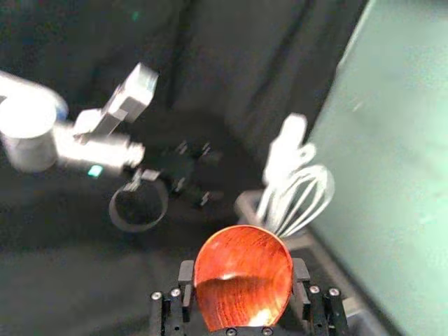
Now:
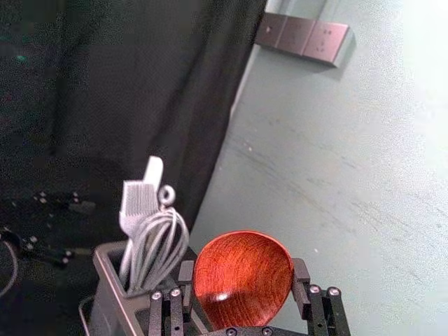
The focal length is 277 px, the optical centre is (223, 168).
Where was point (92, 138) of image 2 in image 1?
[201, 94]
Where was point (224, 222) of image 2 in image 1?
hidden
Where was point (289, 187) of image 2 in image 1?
[401, 149]
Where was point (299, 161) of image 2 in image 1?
[417, 121]
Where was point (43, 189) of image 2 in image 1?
[166, 140]
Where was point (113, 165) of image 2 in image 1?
[218, 120]
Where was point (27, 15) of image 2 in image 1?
out of view
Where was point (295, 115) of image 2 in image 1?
[420, 68]
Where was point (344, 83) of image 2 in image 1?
out of view
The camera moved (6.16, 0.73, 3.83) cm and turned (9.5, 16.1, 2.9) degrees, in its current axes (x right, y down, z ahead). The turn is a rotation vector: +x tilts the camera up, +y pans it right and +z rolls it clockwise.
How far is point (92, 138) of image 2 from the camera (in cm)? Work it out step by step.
Match in image 1: (201, 94)
Lens distortion: small
With the camera's turn undone = (201, 94) rotated by (-9.5, -16.1, -2.9) degrees = (118, 142)
Parallax in x = 118 − 92 = 26 px
Pixels from centre = 118 − 223 = -105 px
Depth = (focal length × move right − pixels from centre × move ahead) ÷ parallax = (277 × 6.16 − (-105) × 3.83) ÷ 26 = (1706.32 − (-402.15)) ÷ 26 = 2108.47 ÷ 26 = 81.1 cm
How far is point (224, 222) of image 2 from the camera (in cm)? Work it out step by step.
Match in image 1: hidden, so can't triangulate
Depth ≈ 95.1 cm
